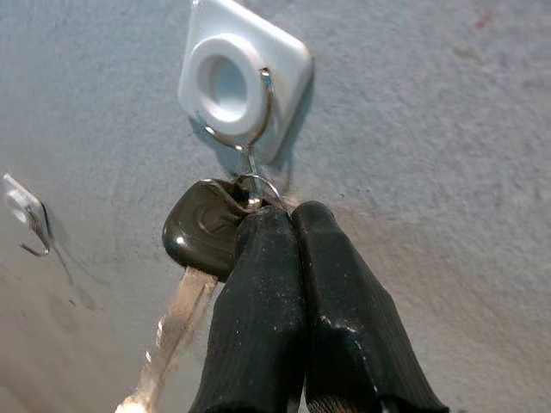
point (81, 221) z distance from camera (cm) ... 23.5
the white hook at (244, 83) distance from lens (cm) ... 10.6
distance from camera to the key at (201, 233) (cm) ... 11.0
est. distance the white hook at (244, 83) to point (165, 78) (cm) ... 4.3
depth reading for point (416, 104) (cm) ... 9.1
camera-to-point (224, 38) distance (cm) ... 10.1
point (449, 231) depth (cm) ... 10.4
